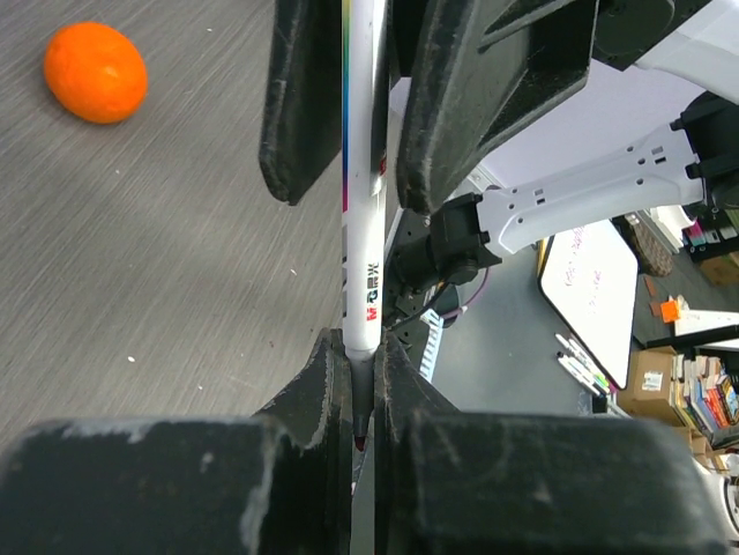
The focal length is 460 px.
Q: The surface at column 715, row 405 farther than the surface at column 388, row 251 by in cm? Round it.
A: 166 cm
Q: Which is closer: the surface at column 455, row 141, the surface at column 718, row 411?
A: the surface at column 455, row 141
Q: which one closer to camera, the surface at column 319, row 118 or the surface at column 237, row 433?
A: the surface at column 237, row 433
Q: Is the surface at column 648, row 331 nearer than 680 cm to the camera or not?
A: yes
